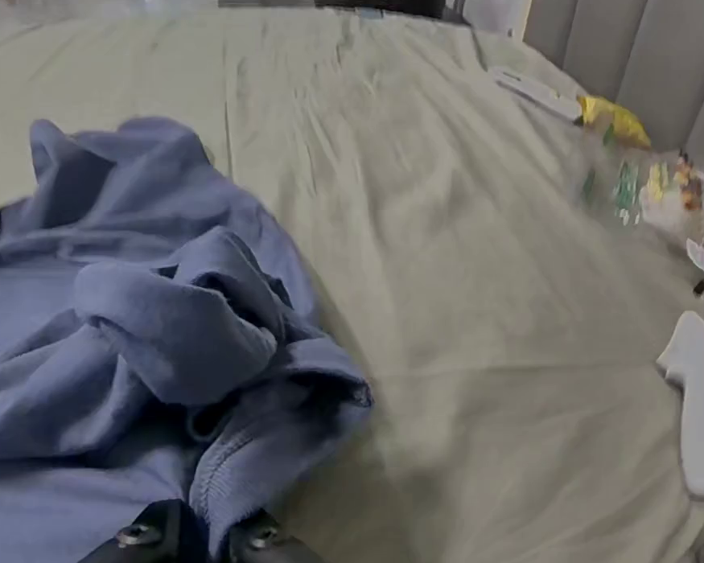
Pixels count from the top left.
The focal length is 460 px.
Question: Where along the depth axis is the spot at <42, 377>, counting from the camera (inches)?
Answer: About 6.0 in.

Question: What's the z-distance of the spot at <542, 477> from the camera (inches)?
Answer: About 9.1 in.

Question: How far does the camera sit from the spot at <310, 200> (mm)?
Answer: About 346 mm.

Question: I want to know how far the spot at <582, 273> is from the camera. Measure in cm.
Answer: About 35.8 cm.

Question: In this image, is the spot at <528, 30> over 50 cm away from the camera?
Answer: Yes.

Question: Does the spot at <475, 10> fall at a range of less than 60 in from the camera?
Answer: No.

